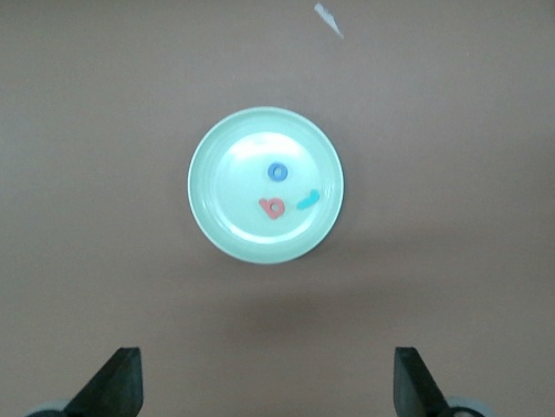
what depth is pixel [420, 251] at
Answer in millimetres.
It's about 562 millimetres away.
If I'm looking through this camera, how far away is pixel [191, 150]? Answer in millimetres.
Pixel [191, 150] sits about 566 millimetres away.
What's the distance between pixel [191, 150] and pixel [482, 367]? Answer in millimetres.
They're about 488 millimetres apart.
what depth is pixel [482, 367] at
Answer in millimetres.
Somewhere near 572 millimetres.
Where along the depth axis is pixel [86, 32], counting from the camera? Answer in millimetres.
Somewhere near 558 millimetres.
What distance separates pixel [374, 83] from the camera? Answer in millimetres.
The camera is 543 millimetres from pixel [374, 83].
